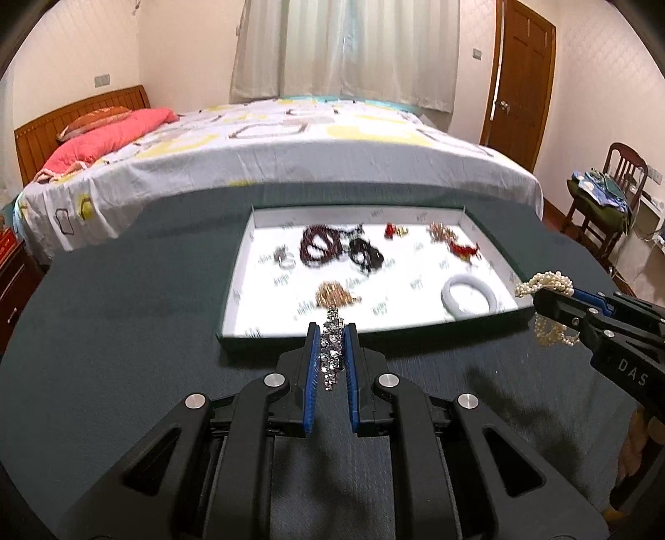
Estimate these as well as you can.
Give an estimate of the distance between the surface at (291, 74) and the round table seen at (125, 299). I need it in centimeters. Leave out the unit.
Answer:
179.0
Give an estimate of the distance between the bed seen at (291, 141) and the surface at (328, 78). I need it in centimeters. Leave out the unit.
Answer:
137.1
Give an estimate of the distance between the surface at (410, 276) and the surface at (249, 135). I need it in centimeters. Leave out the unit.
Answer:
57.1
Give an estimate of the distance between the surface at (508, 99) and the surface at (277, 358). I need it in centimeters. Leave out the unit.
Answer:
253.4
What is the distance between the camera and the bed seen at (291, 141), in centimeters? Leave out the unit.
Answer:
50.6
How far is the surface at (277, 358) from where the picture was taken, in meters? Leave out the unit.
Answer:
0.203
